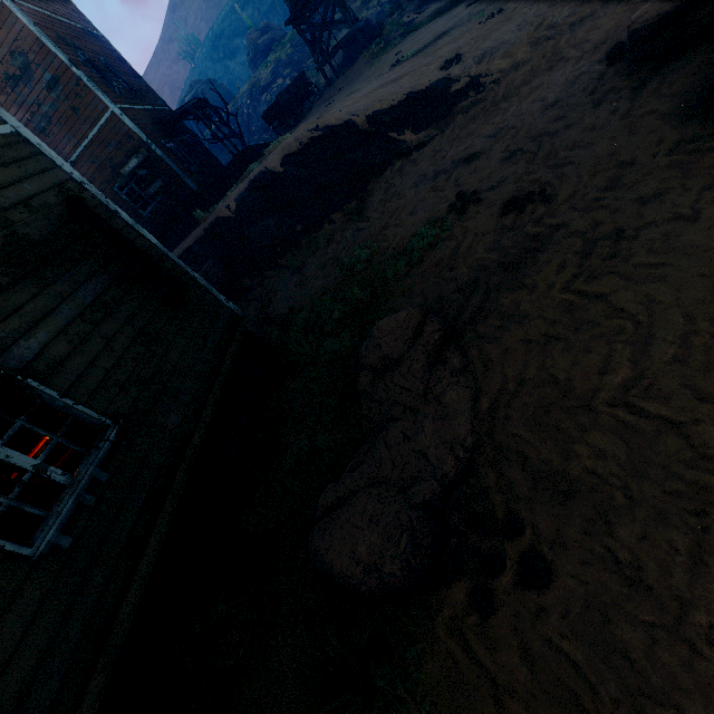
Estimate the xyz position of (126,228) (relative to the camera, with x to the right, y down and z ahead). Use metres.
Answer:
(-3.69, -2.06, 5.71)

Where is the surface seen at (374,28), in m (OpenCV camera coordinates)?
(1.08, -20.43, 22.20)

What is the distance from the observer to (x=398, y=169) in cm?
970

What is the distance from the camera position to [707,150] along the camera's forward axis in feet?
11.7

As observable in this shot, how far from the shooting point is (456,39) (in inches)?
454

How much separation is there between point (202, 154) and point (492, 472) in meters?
24.1

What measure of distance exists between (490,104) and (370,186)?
3.43 metres

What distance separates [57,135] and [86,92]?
7.25 ft

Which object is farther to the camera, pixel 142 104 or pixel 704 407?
pixel 142 104

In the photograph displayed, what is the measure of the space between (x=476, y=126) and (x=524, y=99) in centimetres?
109

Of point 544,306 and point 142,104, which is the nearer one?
point 544,306

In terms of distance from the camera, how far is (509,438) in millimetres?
3018

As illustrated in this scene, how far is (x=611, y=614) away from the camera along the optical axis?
200 centimetres

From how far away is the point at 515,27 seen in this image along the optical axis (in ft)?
30.3

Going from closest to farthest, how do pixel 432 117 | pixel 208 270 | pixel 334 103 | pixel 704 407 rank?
pixel 704 407 < pixel 432 117 < pixel 208 270 < pixel 334 103

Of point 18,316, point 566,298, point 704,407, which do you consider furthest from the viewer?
point 18,316

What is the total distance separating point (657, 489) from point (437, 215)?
5.54 meters

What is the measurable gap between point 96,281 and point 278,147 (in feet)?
31.2

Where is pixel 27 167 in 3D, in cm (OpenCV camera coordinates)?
(-442, -254, 479)

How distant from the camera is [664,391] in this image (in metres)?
2.50

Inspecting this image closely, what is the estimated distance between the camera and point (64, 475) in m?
3.52

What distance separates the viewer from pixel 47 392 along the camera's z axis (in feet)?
12.1

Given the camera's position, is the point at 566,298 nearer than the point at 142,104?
Yes
